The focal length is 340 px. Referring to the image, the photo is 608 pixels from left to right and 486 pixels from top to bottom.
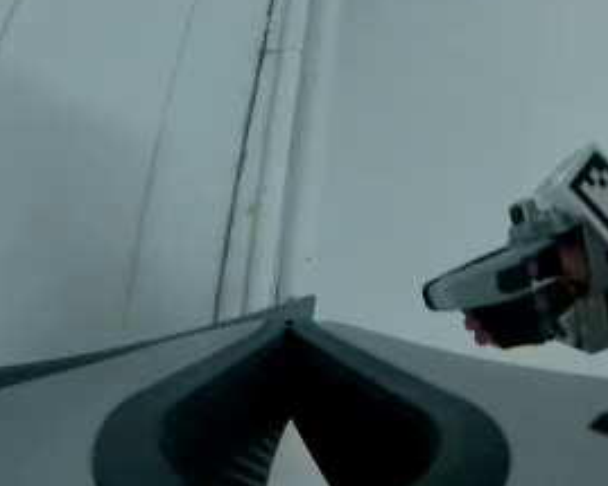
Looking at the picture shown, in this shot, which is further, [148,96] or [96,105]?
[148,96]

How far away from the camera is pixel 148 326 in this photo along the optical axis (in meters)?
0.546

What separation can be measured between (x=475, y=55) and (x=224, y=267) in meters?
0.997

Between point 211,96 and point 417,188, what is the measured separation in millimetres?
661

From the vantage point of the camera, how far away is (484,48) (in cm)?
92.0

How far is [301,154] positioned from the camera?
2.815ft

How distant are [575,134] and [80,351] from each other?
1.292 metres

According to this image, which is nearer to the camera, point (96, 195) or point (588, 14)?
point (96, 195)

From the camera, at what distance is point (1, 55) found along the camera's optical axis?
0.798 ft

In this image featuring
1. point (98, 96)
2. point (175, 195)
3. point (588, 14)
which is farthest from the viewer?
point (588, 14)

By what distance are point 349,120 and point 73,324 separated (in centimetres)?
92.9

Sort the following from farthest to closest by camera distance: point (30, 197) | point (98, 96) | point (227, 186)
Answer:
point (227, 186)
point (98, 96)
point (30, 197)

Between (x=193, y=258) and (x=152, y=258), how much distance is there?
104 mm

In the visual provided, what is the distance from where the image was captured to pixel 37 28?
268 mm

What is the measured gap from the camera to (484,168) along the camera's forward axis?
3.053 ft

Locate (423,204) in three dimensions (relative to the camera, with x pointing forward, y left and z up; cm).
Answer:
(97.9, -35.4, 10.5)

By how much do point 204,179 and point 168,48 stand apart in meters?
0.249

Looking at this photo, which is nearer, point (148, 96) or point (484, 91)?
point (148, 96)

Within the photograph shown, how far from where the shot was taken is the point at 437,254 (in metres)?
0.969

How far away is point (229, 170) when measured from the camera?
68.5cm

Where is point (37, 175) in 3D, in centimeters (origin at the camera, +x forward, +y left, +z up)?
(32.5, 30.7, 6.5)

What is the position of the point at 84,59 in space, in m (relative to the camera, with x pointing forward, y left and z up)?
(0.338, 0.279, 0.219)

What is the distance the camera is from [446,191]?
0.962 metres
